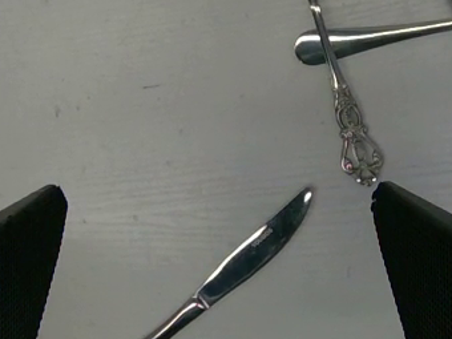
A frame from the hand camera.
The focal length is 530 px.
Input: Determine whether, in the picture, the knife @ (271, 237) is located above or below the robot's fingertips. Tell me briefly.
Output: The knife @ (271, 237) appears below the robot's fingertips in the picture.
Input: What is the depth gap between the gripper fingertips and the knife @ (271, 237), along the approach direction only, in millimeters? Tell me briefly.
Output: Measured along the approach axis, the fingertips are short of the knife @ (271, 237) by 51 mm.
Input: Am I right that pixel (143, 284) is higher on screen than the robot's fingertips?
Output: No.
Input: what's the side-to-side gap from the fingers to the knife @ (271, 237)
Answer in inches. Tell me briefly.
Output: Laterally, the knife @ (271, 237) lies away from the gripper tips by 1.1 in right.
